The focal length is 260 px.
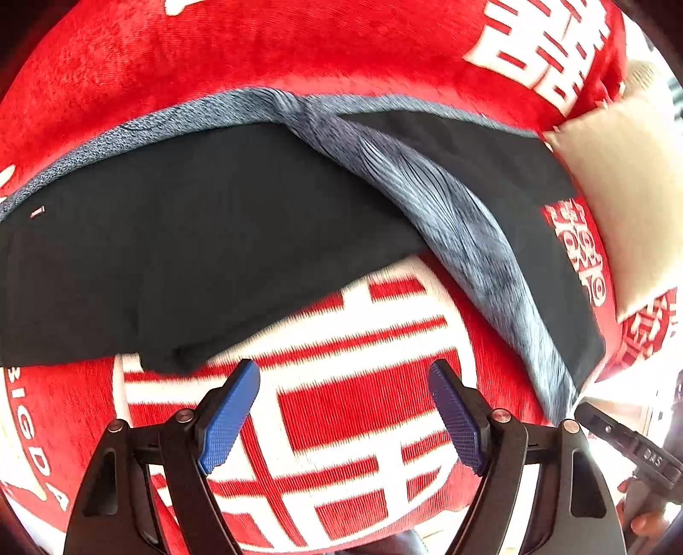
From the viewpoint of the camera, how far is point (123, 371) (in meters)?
0.125

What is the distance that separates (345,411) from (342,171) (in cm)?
16.4

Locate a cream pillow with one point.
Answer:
[619, 192]

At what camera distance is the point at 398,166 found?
6.50 inches

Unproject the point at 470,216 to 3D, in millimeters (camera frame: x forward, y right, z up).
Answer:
(162, 88, 50)

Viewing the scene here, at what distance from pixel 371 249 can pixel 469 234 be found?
0.229ft

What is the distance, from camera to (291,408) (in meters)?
0.141

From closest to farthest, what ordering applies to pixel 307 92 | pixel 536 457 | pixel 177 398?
pixel 536 457 < pixel 177 398 < pixel 307 92

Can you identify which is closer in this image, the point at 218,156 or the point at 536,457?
the point at 536,457

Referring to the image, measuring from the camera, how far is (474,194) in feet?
0.532

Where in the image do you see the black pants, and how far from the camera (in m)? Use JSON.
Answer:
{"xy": [214, 238], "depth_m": 0.157}

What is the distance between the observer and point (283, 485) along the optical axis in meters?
0.126

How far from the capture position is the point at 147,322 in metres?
0.134

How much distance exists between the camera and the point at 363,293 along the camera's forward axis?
0.169 m

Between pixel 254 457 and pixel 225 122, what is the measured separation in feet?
0.837

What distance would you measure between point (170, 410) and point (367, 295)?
150 millimetres

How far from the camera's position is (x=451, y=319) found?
0.583 ft

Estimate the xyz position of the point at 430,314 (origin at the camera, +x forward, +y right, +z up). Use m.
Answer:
(0.175, 0.060, -0.017)

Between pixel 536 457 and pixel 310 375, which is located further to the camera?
pixel 310 375

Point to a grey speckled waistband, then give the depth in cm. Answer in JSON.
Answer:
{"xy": [448, 214], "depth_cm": 16.3}
